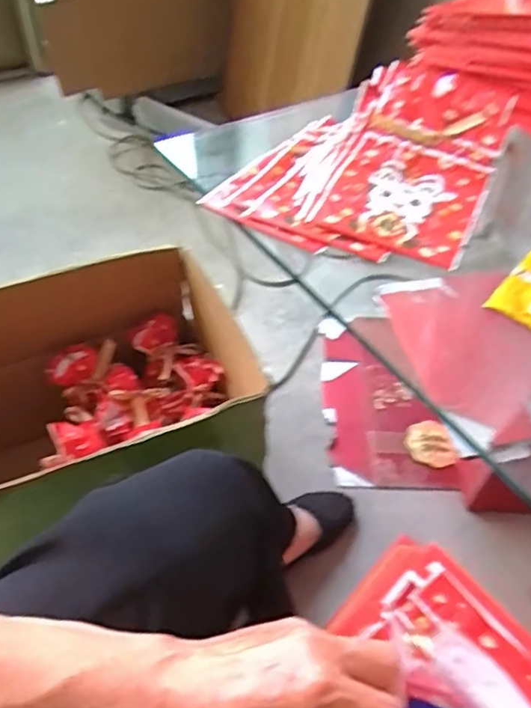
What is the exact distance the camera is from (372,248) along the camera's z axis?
21.49 inches

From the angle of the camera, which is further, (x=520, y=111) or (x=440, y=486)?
(x=440, y=486)

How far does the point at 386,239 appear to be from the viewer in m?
0.55

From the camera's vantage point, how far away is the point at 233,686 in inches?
11.82

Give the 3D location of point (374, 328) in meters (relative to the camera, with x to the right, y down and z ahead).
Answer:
(0.215, -0.051, 1.127)

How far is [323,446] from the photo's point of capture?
3.152ft

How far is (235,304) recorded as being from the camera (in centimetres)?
120.0

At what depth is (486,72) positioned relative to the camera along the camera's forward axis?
716 millimetres

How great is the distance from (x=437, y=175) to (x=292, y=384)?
51.4 cm

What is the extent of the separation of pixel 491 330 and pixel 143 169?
3.366ft

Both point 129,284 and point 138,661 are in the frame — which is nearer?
point 138,661

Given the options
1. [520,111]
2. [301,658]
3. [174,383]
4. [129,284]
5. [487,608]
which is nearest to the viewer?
[301,658]

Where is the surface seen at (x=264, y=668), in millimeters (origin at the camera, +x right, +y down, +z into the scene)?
(-1, 164, 302)

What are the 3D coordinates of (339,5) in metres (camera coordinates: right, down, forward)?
(0.179, -0.848, 1.370)

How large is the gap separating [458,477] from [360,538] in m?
0.19

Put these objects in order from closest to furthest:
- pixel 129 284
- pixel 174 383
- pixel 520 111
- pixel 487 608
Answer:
1. pixel 487 608
2. pixel 520 111
3. pixel 129 284
4. pixel 174 383

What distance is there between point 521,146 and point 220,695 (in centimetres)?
114.0

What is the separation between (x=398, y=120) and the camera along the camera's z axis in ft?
2.08

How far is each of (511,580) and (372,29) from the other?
1140 millimetres

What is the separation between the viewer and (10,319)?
2.571ft

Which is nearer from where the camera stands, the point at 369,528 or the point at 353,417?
the point at 369,528

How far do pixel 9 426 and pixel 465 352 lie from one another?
43.97 inches

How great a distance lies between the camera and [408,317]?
1.56 m
